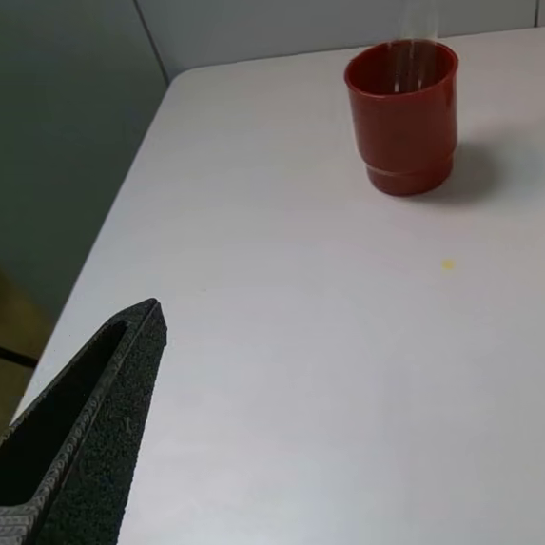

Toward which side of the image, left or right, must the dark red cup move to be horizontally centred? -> Left.
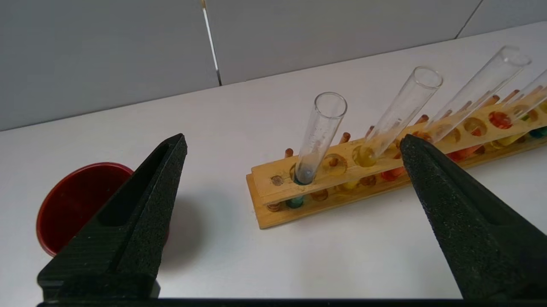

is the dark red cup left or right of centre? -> Left.
